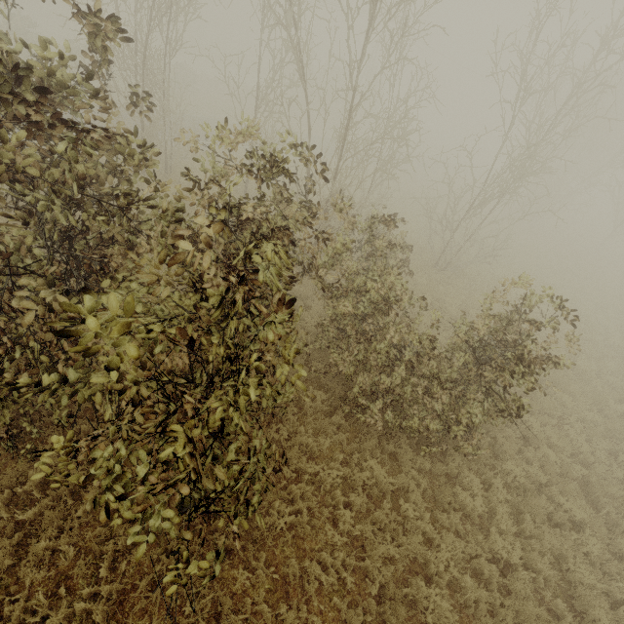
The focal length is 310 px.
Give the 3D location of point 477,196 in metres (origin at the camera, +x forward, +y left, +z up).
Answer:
(14.27, -7.56, 5.28)

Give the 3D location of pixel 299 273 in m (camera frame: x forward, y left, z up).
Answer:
(6.19, 0.24, 0.76)

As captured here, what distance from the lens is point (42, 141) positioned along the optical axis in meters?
3.67

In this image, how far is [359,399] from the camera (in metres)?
7.81

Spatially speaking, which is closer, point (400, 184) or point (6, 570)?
point (6, 570)

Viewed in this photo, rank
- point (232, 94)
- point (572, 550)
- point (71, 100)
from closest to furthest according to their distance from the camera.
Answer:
point (71, 100)
point (572, 550)
point (232, 94)

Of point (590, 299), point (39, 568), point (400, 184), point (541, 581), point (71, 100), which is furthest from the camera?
point (400, 184)

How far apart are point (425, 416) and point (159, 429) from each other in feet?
21.1

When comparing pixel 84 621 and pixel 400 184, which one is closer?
pixel 84 621

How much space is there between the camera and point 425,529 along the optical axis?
6.93m

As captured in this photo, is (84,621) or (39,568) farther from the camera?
(39,568)

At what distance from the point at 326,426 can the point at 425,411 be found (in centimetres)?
253

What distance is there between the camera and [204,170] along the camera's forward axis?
4.60m

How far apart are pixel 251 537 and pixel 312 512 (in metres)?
1.37

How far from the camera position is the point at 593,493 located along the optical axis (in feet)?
29.4

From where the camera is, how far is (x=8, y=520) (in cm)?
548

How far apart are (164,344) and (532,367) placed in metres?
6.33

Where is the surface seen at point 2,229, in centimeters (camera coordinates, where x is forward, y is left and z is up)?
(483, 479, 128)

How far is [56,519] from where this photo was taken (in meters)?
5.39

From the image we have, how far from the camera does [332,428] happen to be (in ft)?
26.8

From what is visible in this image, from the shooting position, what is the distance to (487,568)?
21.7 feet

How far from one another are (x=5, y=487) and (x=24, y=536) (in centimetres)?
99
